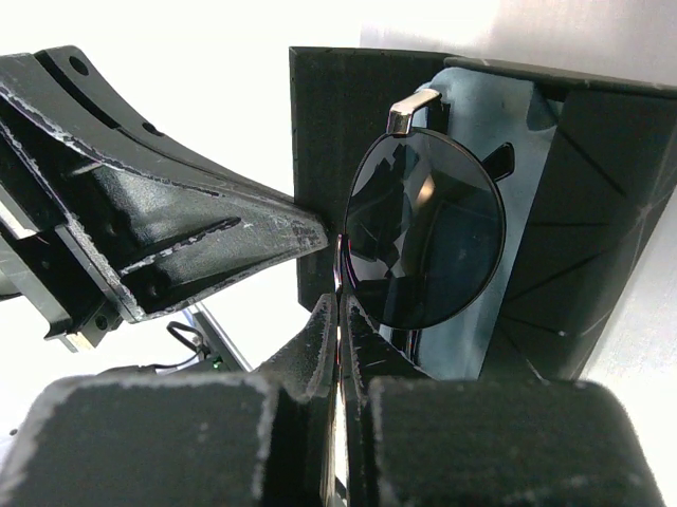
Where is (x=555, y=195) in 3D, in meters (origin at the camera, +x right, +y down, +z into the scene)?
(0.048, -0.012, 0.093)

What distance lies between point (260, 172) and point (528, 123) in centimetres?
20.8

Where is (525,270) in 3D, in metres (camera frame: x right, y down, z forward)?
(0.046, 0.006, 0.104)

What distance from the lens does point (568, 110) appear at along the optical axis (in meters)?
0.086

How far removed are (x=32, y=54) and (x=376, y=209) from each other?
12.4 centimetres

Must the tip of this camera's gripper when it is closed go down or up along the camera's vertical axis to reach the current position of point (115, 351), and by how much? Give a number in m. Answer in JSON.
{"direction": "down", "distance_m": 0.151}

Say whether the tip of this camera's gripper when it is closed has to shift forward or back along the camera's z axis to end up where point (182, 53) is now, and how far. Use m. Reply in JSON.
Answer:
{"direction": "forward", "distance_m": 0.198}

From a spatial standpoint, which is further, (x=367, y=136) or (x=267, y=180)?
(x=267, y=180)

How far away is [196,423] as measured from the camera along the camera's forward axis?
0.032 metres

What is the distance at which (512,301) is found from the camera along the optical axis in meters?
0.109

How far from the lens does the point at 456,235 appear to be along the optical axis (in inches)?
4.43

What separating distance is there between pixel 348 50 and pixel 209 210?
0.254 ft

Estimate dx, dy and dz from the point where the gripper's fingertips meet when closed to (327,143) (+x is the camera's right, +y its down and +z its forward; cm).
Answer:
(-0.5, -5.7, 0.7)

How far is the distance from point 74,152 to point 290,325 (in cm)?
19.7

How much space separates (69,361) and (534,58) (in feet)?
2.448

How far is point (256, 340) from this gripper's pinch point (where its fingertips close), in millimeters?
255

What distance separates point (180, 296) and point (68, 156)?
2.57 inches

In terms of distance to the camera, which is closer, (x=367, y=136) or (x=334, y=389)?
(x=334, y=389)

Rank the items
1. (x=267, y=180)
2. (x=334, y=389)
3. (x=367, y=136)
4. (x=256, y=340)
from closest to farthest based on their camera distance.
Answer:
(x=334, y=389)
(x=367, y=136)
(x=267, y=180)
(x=256, y=340)

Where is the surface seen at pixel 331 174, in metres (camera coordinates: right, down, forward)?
(-0.004, -0.029, 0.162)

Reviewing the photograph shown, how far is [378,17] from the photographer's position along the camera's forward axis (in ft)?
0.535

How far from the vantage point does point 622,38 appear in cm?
10.0

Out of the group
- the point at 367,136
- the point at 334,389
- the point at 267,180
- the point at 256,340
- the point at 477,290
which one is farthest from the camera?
the point at 256,340

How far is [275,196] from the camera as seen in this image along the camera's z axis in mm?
168

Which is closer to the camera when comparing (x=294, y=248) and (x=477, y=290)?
(x=477, y=290)

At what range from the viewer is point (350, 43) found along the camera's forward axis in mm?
180

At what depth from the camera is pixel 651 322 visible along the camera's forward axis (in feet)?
0.359
